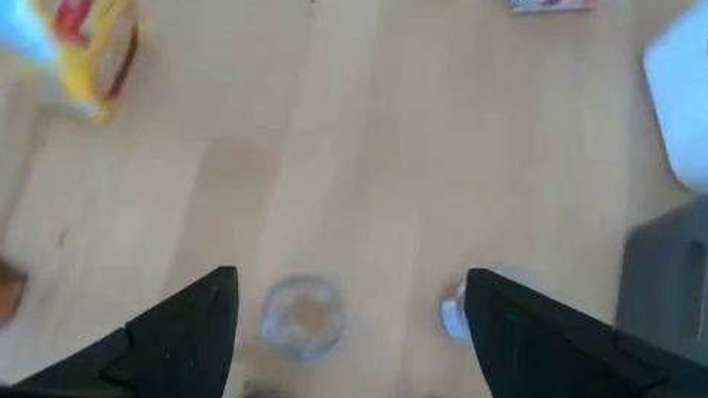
From where the picture was taken, point column 234, row 366 is about 26 centimeters away.
Comparing point column 132, row 339 and point column 148, row 233, the more distant object is point column 148, row 233.
In camera coordinates, point column 438, row 324 has a depth of 29 centimeters.
The distance between the camera and point column 398, row 304 comes out to 29 centimeters.
From the viewpoint of this photo, point column 283, row 33 is 33 centimeters away.
From the lens, point column 8, row 234 is about 25 centimeters away.
